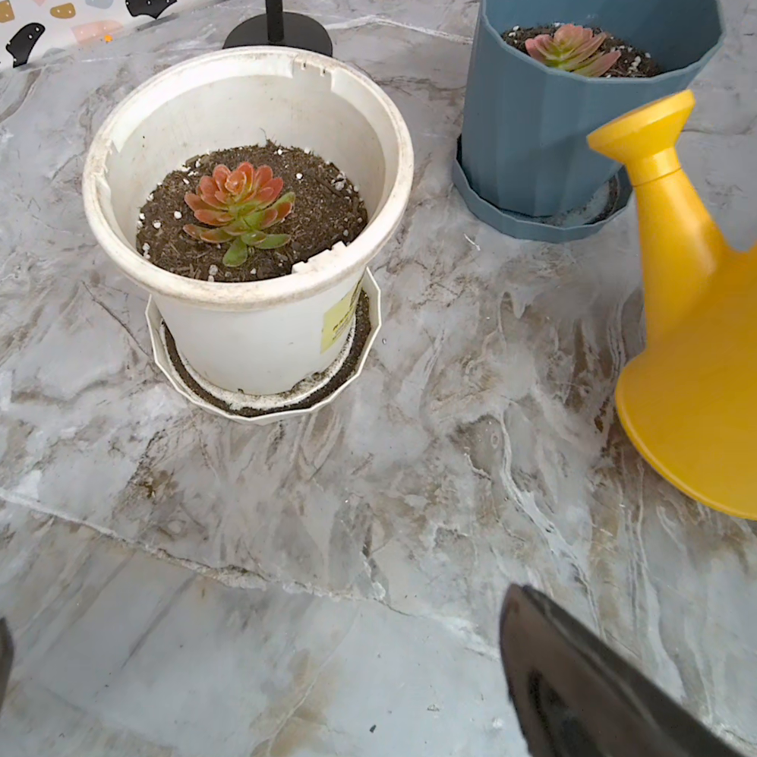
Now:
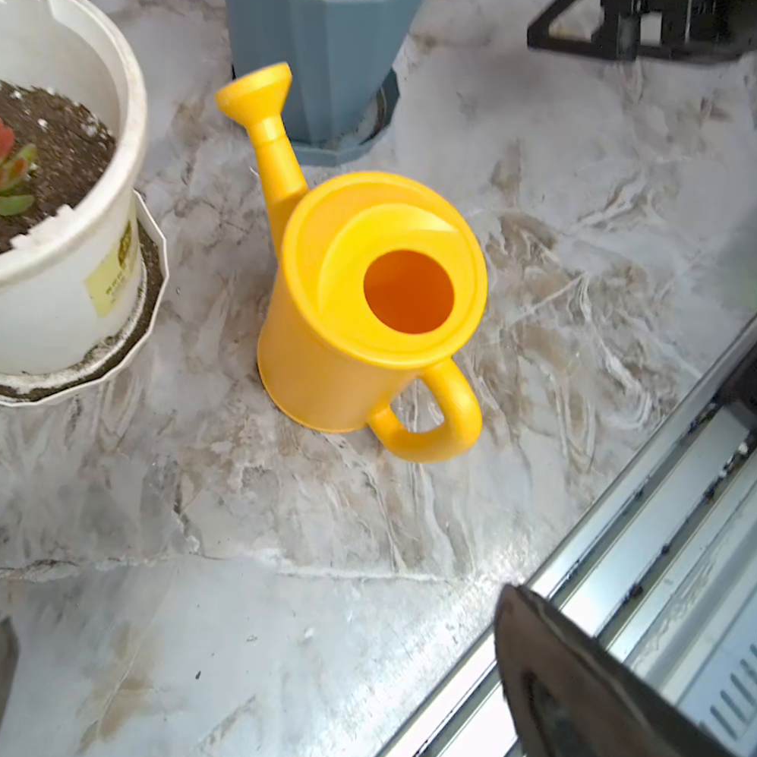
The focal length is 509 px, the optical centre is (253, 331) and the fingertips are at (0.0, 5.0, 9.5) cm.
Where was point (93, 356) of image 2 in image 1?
[300, 388]
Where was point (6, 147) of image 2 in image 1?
[276, 192]
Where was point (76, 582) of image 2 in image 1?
[263, 596]
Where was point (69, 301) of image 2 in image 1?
[307, 329]
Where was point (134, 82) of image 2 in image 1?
[404, 144]
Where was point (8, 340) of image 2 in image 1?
[244, 356]
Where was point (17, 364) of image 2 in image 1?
[237, 381]
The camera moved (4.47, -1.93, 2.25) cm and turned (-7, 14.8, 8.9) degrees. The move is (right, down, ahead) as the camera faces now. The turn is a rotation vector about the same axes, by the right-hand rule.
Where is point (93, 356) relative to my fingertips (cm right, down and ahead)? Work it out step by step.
In image 1: (300, 388)
Lens distortion: small
With the camera's turn undone = (300, 388) rotated by (7, -14.8, -8.9) degrees = (172, 328)
Parallax in x = 172 - 93 = 79 px
Pixels from centre = 172 - 253 = -81 px
Depth = (focal length · move right - pixels from centre · move ahead) / parallax = (509 · 4.47 - (-81) · 2.25) / 79 = (2275.23 - (-182.25)) / 79 = 2457.48 / 79 = 31.1 cm
Right of the camera = (x - centre x) · depth / focal length = (93 - 253) · 31.1 / 509 = -9.8 cm
Down from the camera = (y - centre y) · depth / focal length = (356 - 331) · 31.1 / 509 = 1.5 cm
From the fingertips = (right, down, depth) - fingertips = (-9.8, 1.5, 31.1) - (0.0, 5.0, 9.5) = (-9.8, -3.5, 21.6) cm
Is that point where the fingertips would close? no
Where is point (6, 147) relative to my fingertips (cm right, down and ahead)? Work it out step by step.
In image 1: (276, 192)
Lens distortion: small
With the camera's turn undone = (276, 192) rotated by (7, -14.8, -8.9) degrees = (112, 126)
Parallax in x = 112 - 6 = 106 px
Pixels from centre = 112 - 253 = -141 px
Depth = (focal length · move right - pixels from centre · move ahead) / parallax = (509 · 4.47 - (-141) · 2.25) / 106 = (2275.23 - (-317.25)) / 106 = 2592.48 / 106 = 24.5 cm
Right of the camera ≈ -11.9 cm
Down from the camera ≈ -8.3 cm
From the fingertips = (right, down, depth) - fingertips = (-11.9, -8.3, 24.5) - (0.0, 5.0, 9.5) = (-11.9, -13.3, 15.0) cm
Is that point where the fingertips would close? no
